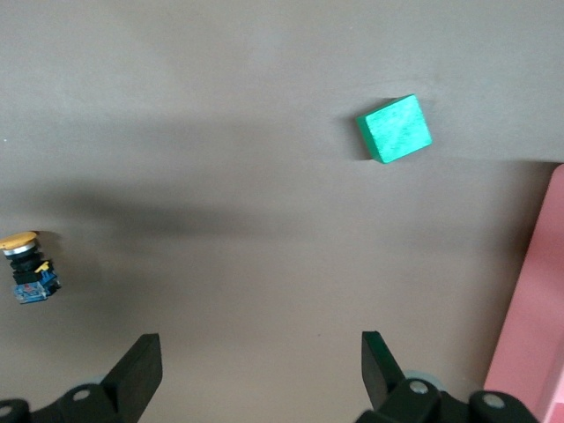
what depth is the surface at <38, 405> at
46.3 cm

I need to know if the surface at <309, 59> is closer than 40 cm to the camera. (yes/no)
yes

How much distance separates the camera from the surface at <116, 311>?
42.3 cm

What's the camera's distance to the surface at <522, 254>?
39.0 cm

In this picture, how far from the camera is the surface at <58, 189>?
38.3 cm

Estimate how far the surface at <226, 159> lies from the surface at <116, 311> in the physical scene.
23.9 cm

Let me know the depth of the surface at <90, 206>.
38.7 cm

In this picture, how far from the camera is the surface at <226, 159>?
37.0 cm

